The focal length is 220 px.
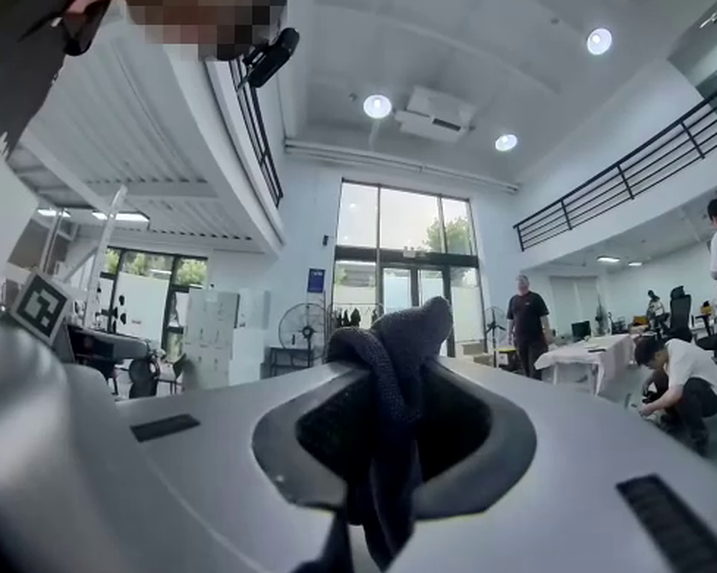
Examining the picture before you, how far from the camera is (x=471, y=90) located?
315.1cm

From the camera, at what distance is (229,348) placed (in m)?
3.349

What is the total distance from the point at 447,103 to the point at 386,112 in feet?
4.170

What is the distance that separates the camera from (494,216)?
492.7 centimetres

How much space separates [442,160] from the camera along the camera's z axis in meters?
4.825

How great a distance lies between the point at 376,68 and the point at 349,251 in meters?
3.824

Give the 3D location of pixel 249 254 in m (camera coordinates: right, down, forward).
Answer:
(-2.055, -0.553, 4.060)

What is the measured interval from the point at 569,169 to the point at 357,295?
5492mm

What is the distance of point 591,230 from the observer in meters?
2.721

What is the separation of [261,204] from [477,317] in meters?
4.823

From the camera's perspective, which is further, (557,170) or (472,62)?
(557,170)

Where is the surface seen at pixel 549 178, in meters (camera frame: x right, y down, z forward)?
(4.525, -2.491, 3.650)

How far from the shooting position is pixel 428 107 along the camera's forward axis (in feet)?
10.753

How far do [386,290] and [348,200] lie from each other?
2.208m

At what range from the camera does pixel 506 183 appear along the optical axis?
4684 millimetres

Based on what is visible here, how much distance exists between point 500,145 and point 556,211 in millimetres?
1965

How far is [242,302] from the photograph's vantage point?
11.775ft

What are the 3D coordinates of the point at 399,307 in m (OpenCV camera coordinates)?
(0.837, 0.437, 4.557)

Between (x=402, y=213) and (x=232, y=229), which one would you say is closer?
(x=232, y=229)

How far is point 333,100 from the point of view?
3881 mm
